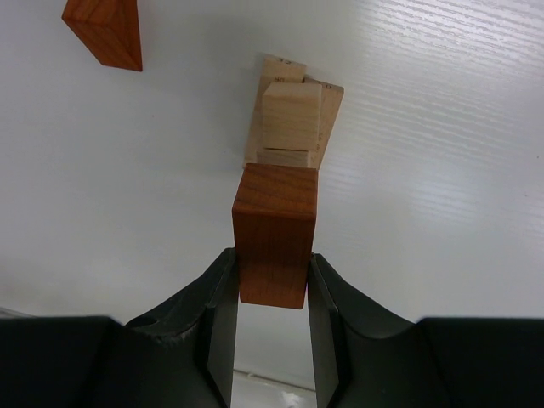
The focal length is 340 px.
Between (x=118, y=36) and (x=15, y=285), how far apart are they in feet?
1.09

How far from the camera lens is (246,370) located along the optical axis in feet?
1.30

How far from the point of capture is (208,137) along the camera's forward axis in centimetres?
23.7

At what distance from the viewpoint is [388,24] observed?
0.598 ft

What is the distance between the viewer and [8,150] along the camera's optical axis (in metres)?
0.27

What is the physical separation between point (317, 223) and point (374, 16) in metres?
0.14

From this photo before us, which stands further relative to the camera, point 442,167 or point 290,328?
point 290,328

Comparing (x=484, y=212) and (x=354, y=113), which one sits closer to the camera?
(x=354, y=113)

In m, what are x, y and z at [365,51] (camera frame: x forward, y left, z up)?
(0.192, -0.051, 0.090)

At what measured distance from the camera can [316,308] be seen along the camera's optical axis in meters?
0.09

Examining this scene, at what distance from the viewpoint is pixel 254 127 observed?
0.22 m

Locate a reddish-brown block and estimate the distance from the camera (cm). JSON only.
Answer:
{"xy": [274, 229], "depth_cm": 11.9}

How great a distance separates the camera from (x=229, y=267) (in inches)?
4.57

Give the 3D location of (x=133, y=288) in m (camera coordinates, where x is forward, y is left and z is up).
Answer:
(0.344, 0.150, -0.083)

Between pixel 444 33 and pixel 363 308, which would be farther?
pixel 444 33

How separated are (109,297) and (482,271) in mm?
361

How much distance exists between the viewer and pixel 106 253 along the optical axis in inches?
12.63

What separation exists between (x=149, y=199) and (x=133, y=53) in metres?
0.12
